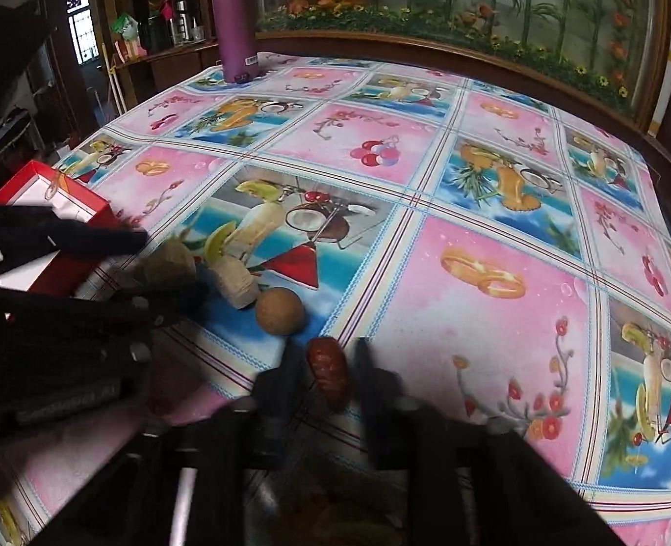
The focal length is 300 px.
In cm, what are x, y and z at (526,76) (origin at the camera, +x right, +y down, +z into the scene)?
(69.0, -69.1, 74.3)

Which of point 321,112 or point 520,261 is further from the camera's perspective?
point 321,112

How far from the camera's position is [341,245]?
0.169m

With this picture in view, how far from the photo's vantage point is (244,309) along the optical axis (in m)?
0.142

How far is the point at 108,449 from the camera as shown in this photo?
0.091m

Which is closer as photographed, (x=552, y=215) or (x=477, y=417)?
(x=477, y=417)

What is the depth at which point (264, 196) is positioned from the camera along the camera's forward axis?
0.198 meters

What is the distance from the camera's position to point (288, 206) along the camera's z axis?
19.0 cm

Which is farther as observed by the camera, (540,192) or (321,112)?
(321,112)

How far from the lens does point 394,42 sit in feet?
2.838

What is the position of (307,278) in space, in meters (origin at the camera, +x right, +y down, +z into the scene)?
(-0.014, 0.003, 0.155)

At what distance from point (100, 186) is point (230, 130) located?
148mm

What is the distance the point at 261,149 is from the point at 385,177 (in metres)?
0.112

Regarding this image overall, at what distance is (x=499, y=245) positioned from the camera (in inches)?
6.71

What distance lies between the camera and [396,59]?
92.0cm

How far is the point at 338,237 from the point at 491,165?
0.548 feet

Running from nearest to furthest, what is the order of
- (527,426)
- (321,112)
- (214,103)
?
(527,426) → (321,112) → (214,103)

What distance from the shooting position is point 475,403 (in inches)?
4.45

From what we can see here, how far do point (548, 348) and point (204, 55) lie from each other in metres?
1.570

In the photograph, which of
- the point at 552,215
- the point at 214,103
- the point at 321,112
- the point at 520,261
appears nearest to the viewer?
the point at 520,261

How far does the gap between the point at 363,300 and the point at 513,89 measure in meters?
1.139

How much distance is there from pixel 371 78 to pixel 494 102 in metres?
0.180

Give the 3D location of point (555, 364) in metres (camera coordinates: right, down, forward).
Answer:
(0.114, 0.047, 0.120)
